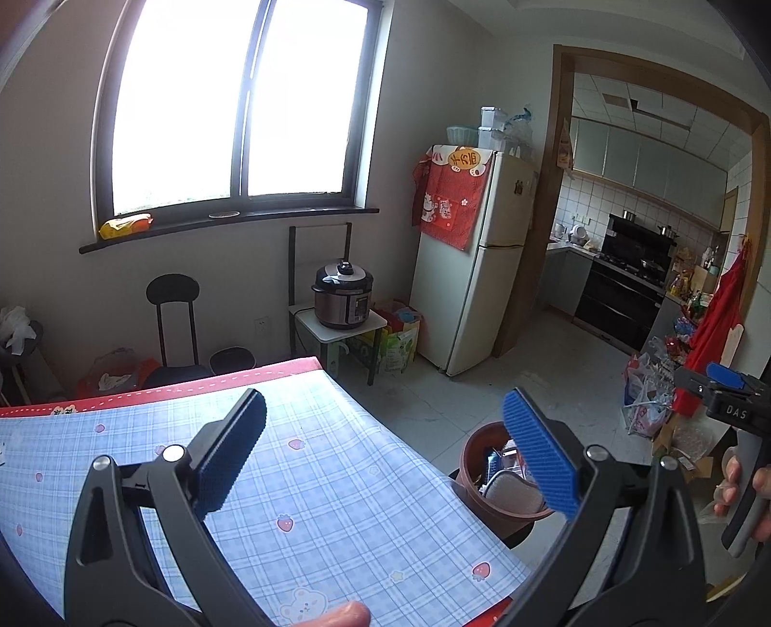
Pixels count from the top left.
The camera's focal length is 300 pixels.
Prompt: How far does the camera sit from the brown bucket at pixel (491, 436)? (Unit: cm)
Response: ~61.2 cm

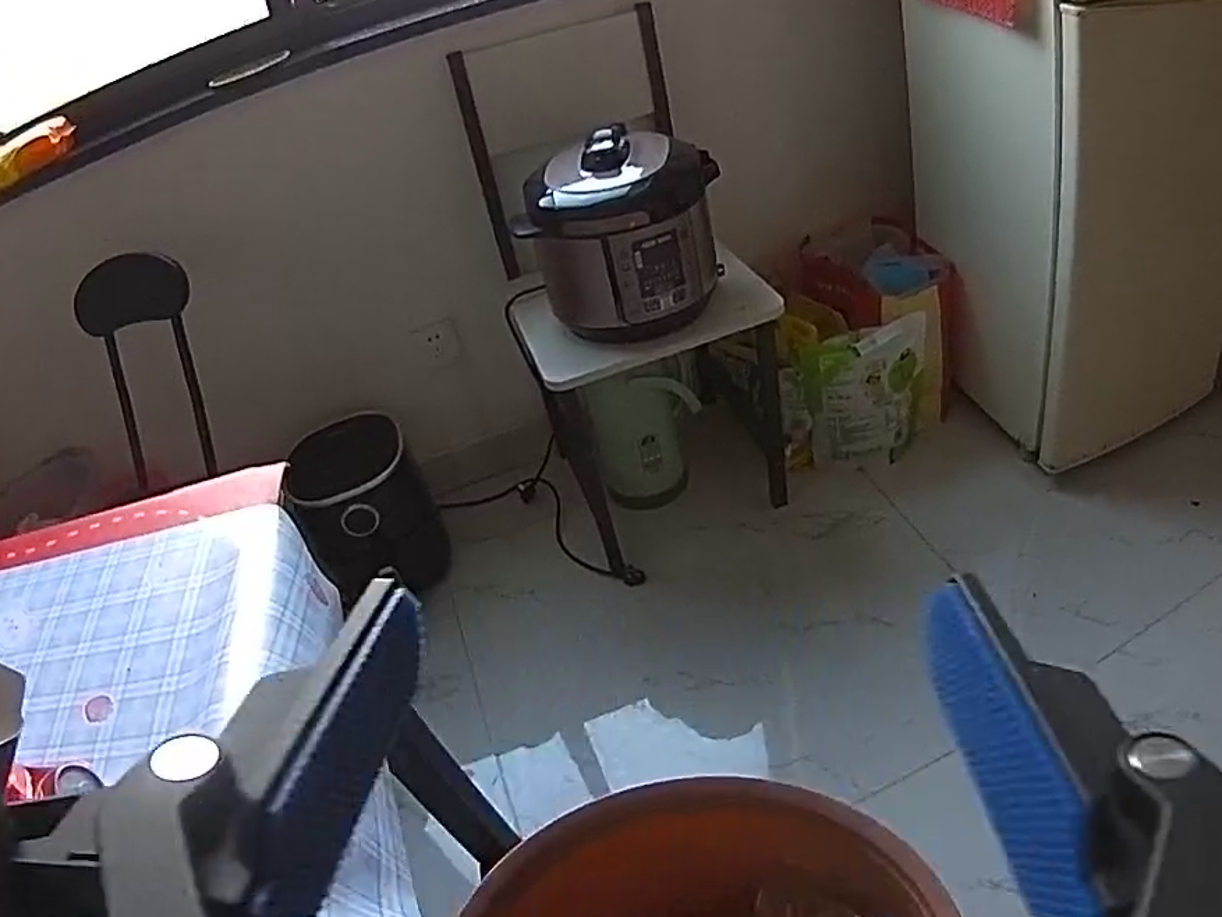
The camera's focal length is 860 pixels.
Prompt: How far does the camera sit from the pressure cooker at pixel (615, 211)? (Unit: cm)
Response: ~117.8 cm

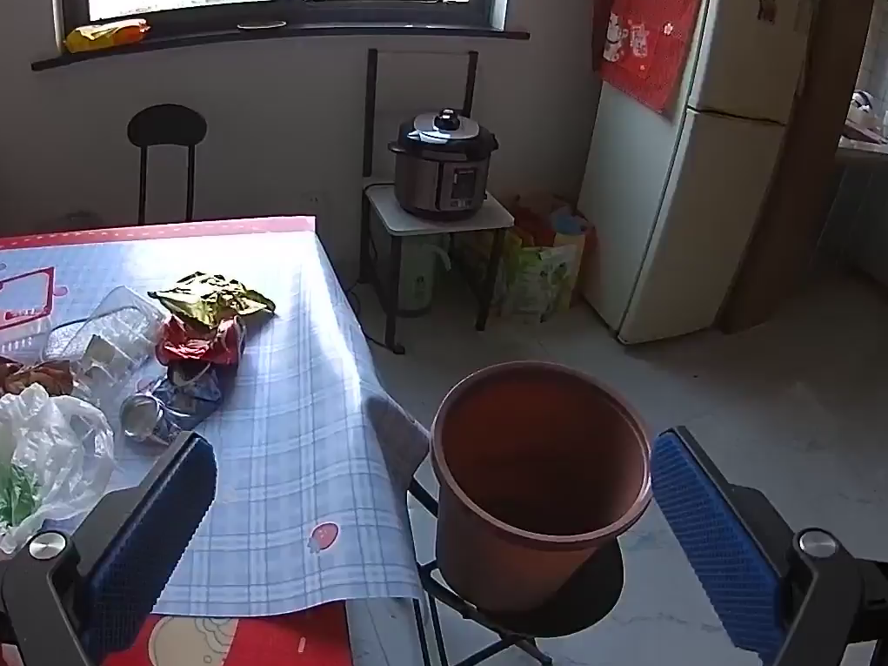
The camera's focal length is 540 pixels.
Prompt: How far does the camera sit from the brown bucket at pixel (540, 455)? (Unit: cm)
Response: ~70.5 cm

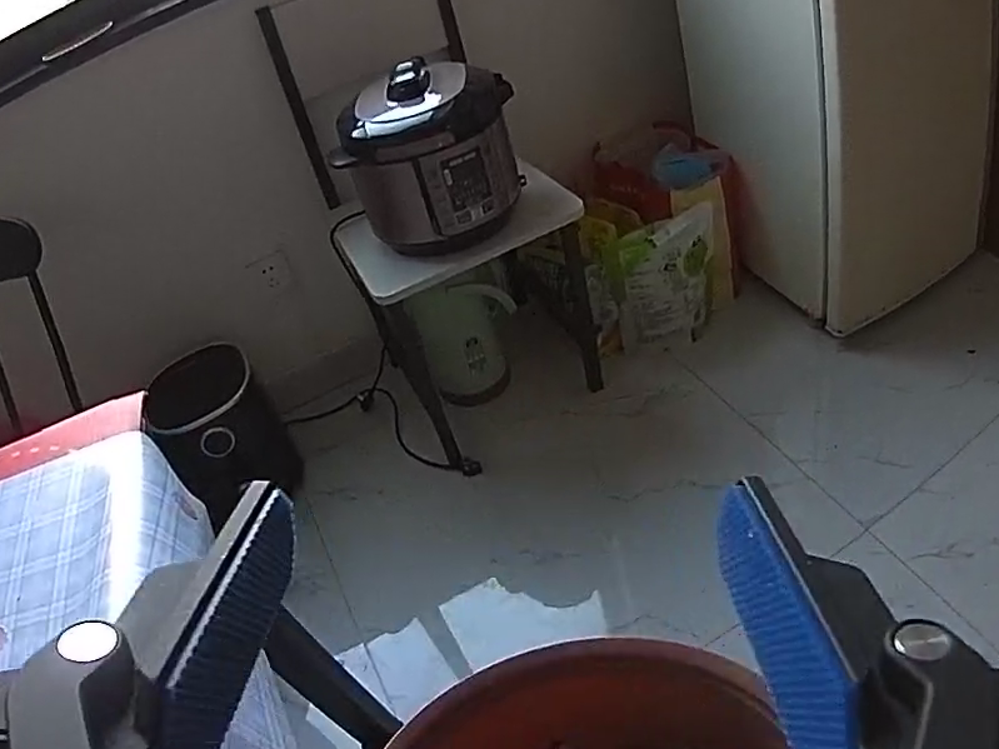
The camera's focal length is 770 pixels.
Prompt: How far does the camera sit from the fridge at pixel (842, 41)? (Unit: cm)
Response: ~110.7 cm

